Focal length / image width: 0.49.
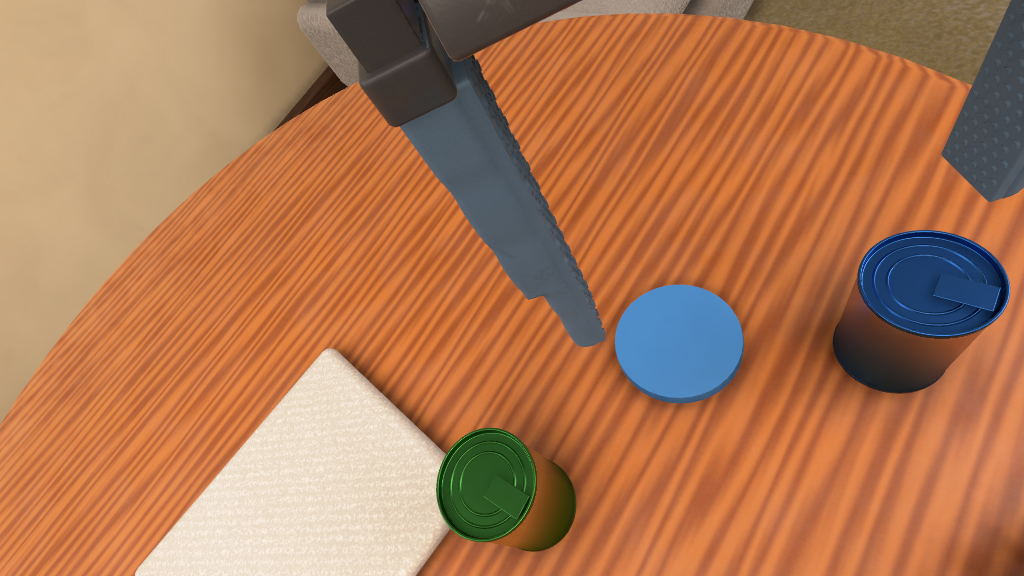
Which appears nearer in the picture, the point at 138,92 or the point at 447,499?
the point at 447,499

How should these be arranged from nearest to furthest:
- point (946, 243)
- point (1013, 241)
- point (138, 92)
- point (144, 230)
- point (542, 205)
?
point (542, 205)
point (946, 243)
point (1013, 241)
point (138, 92)
point (144, 230)

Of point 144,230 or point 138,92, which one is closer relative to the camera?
point 138,92

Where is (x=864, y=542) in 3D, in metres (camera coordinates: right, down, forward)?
(0.199, 0.144, 0.291)

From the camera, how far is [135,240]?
6.006 ft

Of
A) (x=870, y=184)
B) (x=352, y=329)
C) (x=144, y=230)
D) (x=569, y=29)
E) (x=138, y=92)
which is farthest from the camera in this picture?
(x=144, y=230)

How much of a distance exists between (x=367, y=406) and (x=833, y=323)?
35.9 cm

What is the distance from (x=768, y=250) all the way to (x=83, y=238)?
2.09 metres

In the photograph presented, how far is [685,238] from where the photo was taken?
42.3 centimetres

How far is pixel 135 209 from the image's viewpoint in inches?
70.88

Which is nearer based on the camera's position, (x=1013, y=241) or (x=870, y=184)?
(x=1013, y=241)

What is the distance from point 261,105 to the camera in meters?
2.03

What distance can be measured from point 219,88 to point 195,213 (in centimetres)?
147.9

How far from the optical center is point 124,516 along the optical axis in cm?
49.5

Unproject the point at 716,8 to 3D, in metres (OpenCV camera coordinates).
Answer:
(0.545, -0.745, 1.376)

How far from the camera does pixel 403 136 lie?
0.63 m

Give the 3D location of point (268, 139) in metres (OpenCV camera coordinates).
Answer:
(-0.347, -0.212, 0.736)

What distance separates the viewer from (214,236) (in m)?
0.67

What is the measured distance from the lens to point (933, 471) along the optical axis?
29.5cm

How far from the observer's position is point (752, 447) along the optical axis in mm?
334

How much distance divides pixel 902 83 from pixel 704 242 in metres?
0.21

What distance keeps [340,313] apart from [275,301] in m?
0.10

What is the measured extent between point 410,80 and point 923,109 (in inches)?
18.63
